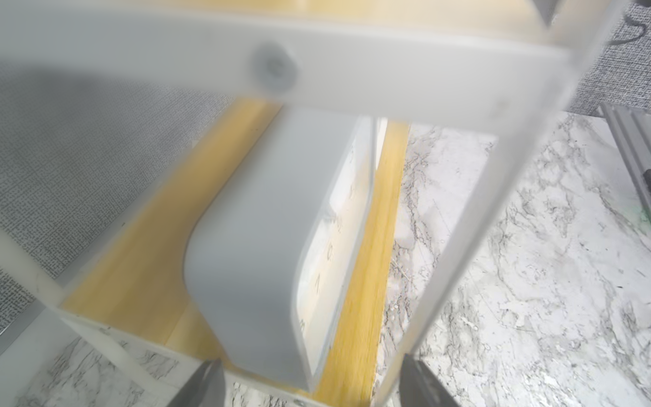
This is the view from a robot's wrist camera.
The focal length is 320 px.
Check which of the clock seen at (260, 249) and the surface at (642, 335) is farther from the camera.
surface at (642, 335)
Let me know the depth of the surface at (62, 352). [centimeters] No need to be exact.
32
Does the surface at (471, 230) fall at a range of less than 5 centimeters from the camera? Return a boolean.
False
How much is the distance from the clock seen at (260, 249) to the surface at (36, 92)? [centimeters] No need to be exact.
42
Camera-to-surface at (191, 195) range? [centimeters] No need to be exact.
26
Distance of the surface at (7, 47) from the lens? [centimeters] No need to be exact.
6
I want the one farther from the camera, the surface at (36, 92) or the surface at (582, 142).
surface at (582, 142)
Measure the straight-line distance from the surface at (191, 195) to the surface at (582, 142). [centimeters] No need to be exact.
67
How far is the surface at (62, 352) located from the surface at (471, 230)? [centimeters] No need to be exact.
42
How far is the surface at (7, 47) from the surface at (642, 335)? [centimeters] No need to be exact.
54
